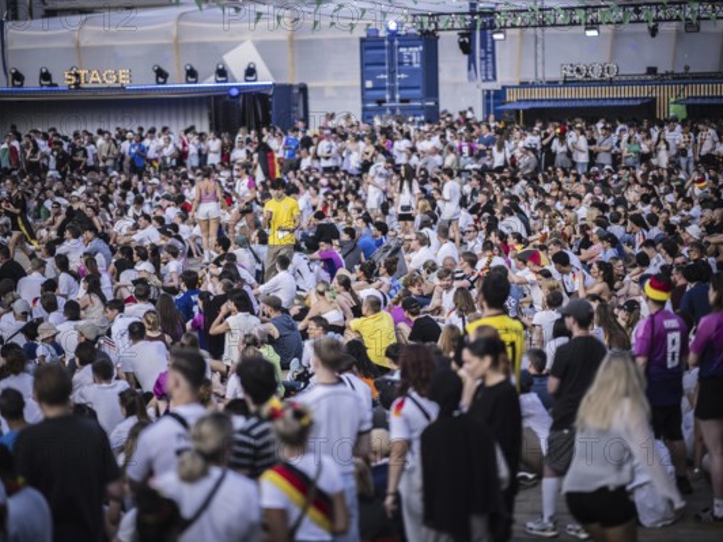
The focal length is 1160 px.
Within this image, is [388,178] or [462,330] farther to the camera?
[388,178]

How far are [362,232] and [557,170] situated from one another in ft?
24.5

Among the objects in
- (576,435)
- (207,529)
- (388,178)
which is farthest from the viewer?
(388,178)

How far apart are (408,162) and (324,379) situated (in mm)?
20436

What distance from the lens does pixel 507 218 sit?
17.3 m

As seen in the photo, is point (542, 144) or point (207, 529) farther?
point (542, 144)

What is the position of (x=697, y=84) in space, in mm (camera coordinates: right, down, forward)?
(9044, -5006, 31261)

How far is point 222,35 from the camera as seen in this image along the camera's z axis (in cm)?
3673

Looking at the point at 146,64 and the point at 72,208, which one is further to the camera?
the point at 146,64

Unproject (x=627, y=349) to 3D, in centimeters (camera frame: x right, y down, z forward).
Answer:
(186, 55, 815)

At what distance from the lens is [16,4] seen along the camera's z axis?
42.8 m

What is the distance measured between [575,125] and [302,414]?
23066 mm

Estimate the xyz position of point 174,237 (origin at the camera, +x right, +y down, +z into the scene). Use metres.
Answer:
(-2.74, -0.50, 17.02)

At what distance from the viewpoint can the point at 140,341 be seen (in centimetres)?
953

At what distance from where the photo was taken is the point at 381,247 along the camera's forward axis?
16.3 meters

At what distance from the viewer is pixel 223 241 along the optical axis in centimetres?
1509

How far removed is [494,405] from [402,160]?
20598 millimetres

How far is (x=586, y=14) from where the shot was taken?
2463 centimetres

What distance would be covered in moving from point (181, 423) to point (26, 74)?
35.0 meters

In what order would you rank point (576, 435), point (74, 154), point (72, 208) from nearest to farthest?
point (576, 435)
point (72, 208)
point (74, 154)

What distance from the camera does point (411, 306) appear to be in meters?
10.8

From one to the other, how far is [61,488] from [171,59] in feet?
108

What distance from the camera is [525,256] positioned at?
13.2 meters
